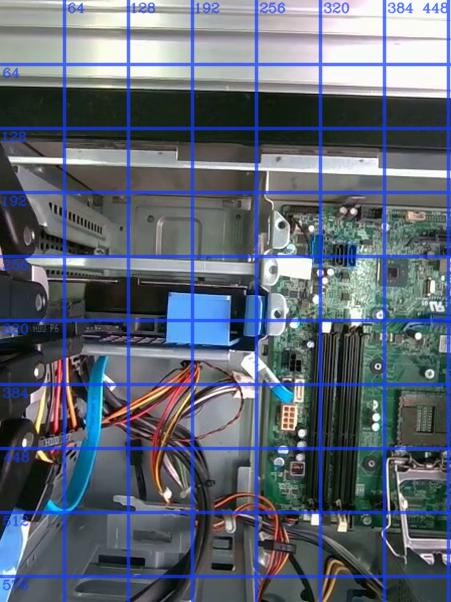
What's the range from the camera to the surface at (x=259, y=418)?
About 12.4in.

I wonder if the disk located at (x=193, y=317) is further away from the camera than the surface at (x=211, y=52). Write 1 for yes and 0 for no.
0

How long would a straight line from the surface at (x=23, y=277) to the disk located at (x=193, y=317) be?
I get 2.8in.

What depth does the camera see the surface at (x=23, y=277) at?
Close to 4.2in.

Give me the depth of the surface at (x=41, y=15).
About 12.5in from the camera.

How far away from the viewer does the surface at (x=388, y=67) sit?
Roughly 12.4in.

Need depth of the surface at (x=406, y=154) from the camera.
The surface at (x=406, y=154) sits about 5.9in away.

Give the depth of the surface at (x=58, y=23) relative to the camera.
Estimated at 12.5in.

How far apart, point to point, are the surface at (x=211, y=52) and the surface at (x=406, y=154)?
My estimate is 9.3in.

